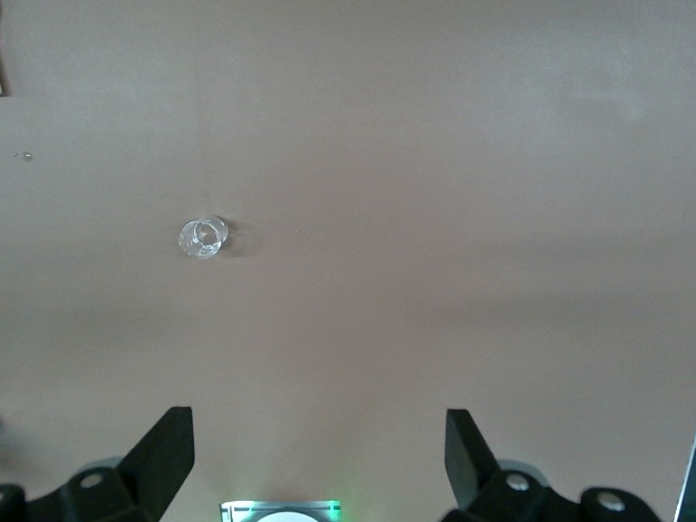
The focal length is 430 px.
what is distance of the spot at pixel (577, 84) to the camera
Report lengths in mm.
In this image, the depth of the spot at pixel (577, 84) is roughly 551 mm.

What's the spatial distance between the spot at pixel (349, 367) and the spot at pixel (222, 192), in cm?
From the spot at pixel (349, 367) to the spot at pixel (222, 192) it is 31.1 cm.

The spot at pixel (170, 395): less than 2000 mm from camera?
yes

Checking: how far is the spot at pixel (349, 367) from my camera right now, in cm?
Relative to the camera, the spot at pixel (349, 367) sits at a depth of 64.7 cm.

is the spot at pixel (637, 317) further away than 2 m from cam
no

